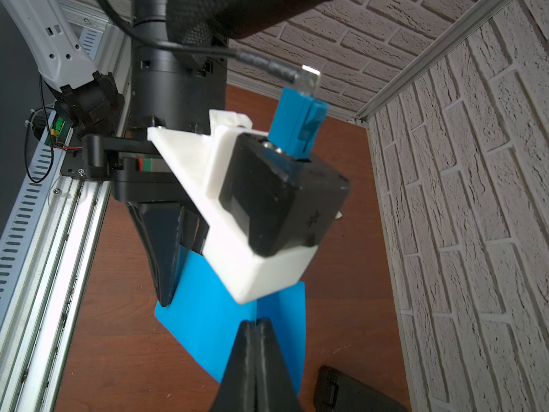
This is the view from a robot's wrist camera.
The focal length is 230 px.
I want to know how far the black case seen at (352, 391) is from the camera.
(a) 99.7 cm (b) 45.9 cm (c) 21.1 cm (d) 216.4 cm
b

Which has the larger distance to the camera, pixel (222, 256) or pixel (474, 305)?
(a) pixel (474, 305) (b) pixel (222, 256)
a

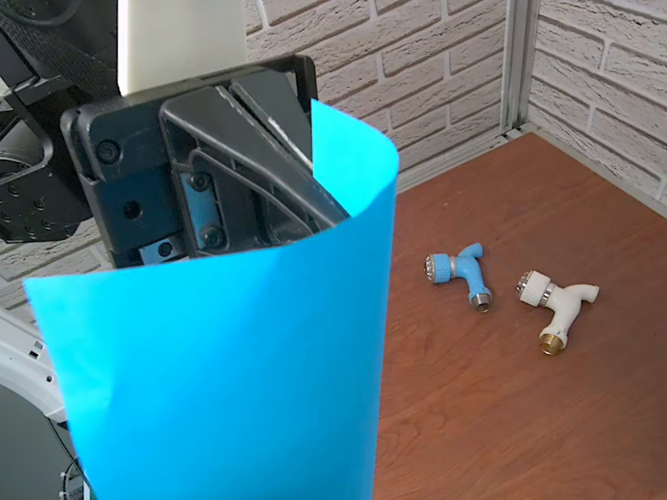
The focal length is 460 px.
I want to know how far the small white tap-shaped fitting seen at (557, 306) is from the camera.
(a) 190.2 cm (b) 56.6 cm (c) 103.8 cm
b

Which has the larger distance to the camera, the small blue tap-shaped fitting seen at (465, 269) or pixel (189, 301)?
(a) the small blue tap-shaped fitting seen at (465, 269) (b) pixel (189, 301)
a

